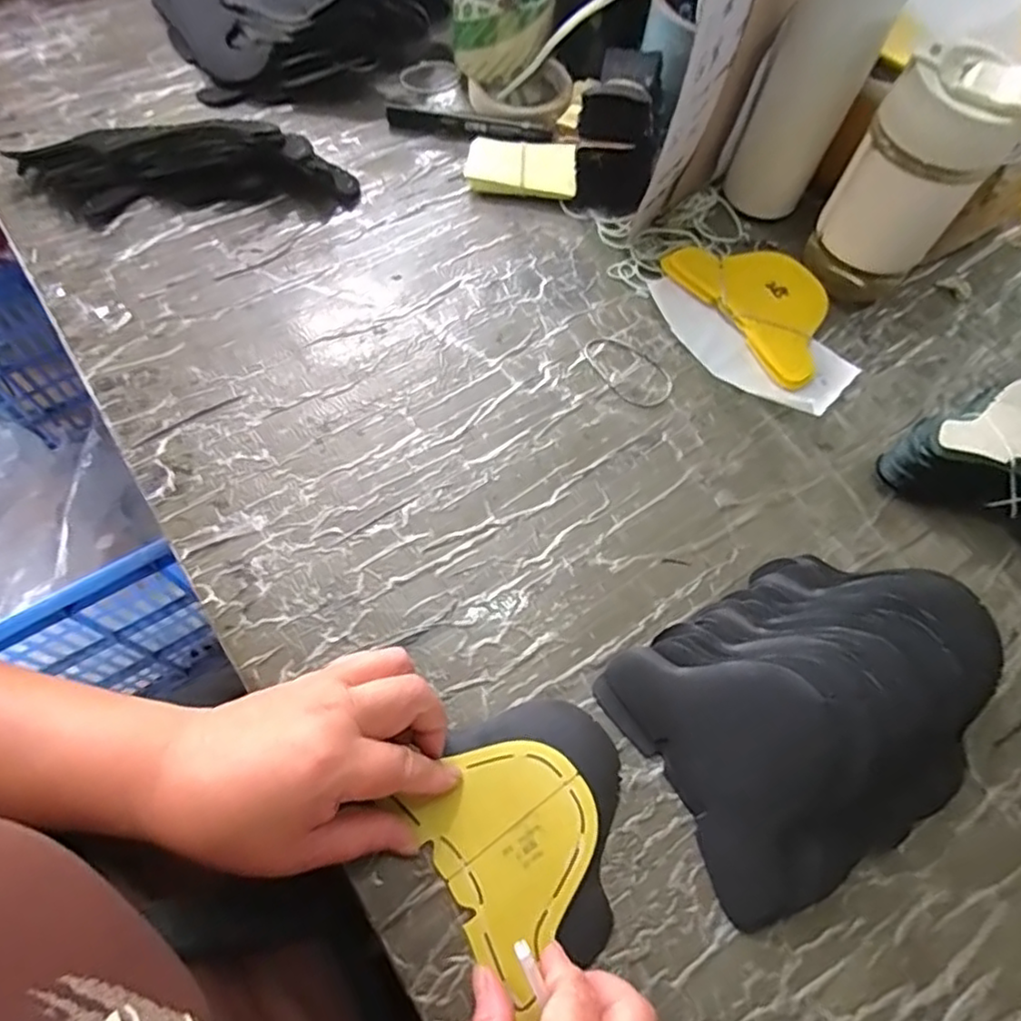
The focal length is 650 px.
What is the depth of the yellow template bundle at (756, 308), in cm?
50.2
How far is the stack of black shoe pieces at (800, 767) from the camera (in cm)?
34.3
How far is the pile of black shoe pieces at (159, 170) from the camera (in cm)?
51.6
